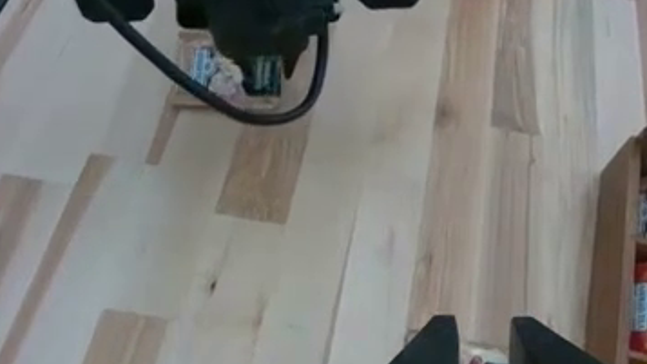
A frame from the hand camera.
excess range of the spot at column 504, row 354 relative to the spot at column 256, row 19:
4.8cm
depth of the spot at column 218, row 265:
37.7cm
distance the spot at column 626, row 35 to the spot at column 579, row 76:
7.8cm
